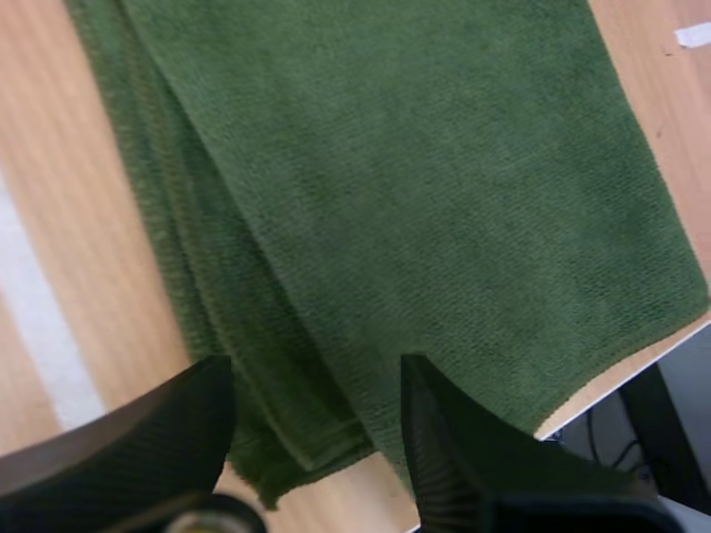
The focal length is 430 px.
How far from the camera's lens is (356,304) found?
16.5 cm

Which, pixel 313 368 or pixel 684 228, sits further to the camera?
pixel 684 228

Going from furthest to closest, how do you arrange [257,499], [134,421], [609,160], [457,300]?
[609,160], [457,300], [257,499], [134,421]

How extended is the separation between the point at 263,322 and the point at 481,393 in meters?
0.093

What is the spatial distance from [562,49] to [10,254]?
241 millimetres

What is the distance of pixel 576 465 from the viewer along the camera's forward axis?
61 millimetres

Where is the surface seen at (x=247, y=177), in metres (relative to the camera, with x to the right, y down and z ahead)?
(-0.042, -0.031, 0.156)

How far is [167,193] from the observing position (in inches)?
5.88

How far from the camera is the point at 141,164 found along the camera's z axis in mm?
148

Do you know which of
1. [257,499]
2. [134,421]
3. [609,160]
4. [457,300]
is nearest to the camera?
[134,421]

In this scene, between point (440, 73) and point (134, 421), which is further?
point (440, 73)

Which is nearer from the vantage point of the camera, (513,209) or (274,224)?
(274,224)

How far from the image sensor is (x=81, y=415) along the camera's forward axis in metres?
0.138

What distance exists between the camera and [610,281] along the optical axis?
20.3 centimetres

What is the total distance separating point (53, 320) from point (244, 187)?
7.6 cm

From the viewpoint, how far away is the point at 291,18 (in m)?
0.166

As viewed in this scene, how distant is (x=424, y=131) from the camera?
179mm

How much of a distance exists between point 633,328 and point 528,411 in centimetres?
7.0

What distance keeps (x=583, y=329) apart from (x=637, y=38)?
16.2cm

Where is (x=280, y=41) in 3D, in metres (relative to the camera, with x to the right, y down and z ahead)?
(-0.032, -0.085, 0.164)

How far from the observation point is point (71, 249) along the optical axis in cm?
14.2

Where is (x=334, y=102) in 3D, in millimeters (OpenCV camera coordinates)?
(-11, -63, 168)

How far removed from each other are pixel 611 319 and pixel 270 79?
18.4 centimetres
